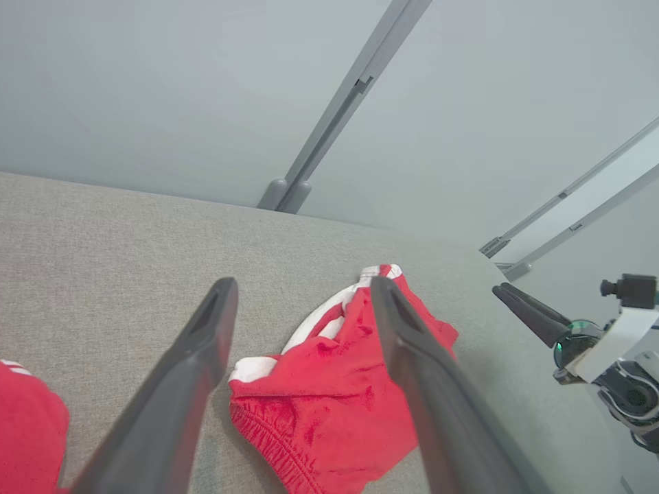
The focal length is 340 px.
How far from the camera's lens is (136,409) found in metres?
0.062

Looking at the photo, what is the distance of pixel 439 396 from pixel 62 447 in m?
0.208

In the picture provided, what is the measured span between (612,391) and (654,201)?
2.923 feet

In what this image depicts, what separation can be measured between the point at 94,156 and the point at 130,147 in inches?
1.98

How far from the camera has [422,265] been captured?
22.44 inches

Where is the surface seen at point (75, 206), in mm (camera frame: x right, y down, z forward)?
(-230, -37, 287)

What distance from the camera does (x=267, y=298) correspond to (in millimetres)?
337

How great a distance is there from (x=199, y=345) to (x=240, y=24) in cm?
43.3

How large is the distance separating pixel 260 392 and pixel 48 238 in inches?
8.28

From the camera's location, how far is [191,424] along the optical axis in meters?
0.066

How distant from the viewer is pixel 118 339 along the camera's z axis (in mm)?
229

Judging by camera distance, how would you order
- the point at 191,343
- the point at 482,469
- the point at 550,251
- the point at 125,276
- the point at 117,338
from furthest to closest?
the point at 550,251 → the point at 125,276 → the point at 117,338 → the point at 191,343 → the point at 482,469

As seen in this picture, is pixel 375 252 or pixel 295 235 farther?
pixel 375 252

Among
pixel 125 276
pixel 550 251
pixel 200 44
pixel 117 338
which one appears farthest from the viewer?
pixel 550 251

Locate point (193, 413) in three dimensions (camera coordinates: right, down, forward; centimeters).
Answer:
(-2.9, 3.5, 6.7)

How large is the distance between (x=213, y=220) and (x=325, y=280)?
151 millimetres

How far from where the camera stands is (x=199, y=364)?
74 mm

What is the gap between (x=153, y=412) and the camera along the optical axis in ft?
0.203

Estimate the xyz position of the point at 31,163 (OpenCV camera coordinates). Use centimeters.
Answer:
(-40.3, -11.4, 42.2)

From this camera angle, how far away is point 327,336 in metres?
0.311

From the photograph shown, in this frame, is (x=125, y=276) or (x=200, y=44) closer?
(x=125, y=276)

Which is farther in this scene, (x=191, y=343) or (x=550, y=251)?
(x=550, y=251)

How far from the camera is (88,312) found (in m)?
0.230
